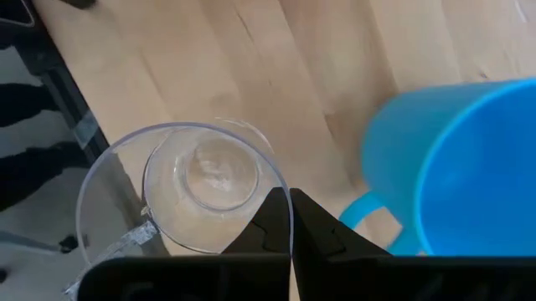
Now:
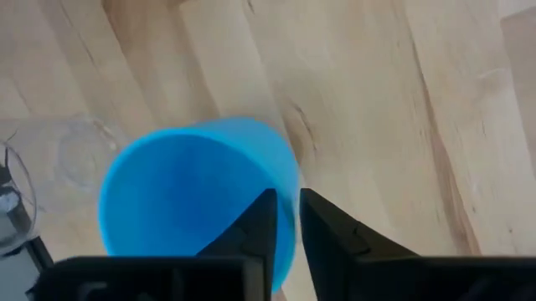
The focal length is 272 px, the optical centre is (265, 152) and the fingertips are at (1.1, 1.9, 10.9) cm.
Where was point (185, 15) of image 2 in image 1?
out of view
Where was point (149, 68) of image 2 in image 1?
[319, 39]
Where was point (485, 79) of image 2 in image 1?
out of view
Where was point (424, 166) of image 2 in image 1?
out of view
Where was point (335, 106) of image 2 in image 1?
[523, 68]
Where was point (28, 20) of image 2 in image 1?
out of view
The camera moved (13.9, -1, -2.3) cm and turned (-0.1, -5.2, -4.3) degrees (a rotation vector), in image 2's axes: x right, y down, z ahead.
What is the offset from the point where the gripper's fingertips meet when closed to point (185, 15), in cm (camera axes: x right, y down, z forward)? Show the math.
Match in image 1: out of view, so can't triangulate
Depth by eye ≈ 18.3 cm
Right of the camera = (x - centre x) * depth / focal length = (185 - 265) * 18.3 / 272 = -5.4 cm
Down from the camera = (y - centre y) * depth / focal length = (15 - 152) * 18.3 / 272 = -9.2 cm
Offset = (right, down, depth) - fingertips = (-5.4, -9.2, 18.3) - (1.1, 1.9, 10.9) = (-6.5, -11.1, 7.4) cm
Would closing now pinch that exact spot? no
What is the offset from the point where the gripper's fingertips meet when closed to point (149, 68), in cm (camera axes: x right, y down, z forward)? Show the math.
Match in image 1: (319, 39)
Lens distortion: small
With the camera's turn undone = (319, 39) rotated by (0.1, 5.2, 4.3) degrees = (354, 41)
Parallax in x = 354 - 149 = 205 px
Pixels from centre = 354 - 265 = 89 px
Depth = (focal length * move right - pixels from centre * move ahead) / parallax = (272 * 13.9 - 89 * (-2.3)) / 205 = (3780.8 - (-204.7)) / 205 = 3985.5 / 205 = 19.4 cm
Right of the camera = (x - centre x) * depth / focal length = (149 - 265) * 19.4 / 272 = -8.3 cm
Down from the camera = (y - centre y) * depth / focal length = (68 - 152) * 19.4 / 272 = -6.0 cm
Offset = (right, down, depth) - fingertips = (-8.3, -6.0, 19.4) - (1.1, 1.9, 10.9) = (-9.4, -7.9, 8.5) cm
Would closing now pinch that exact spot? no
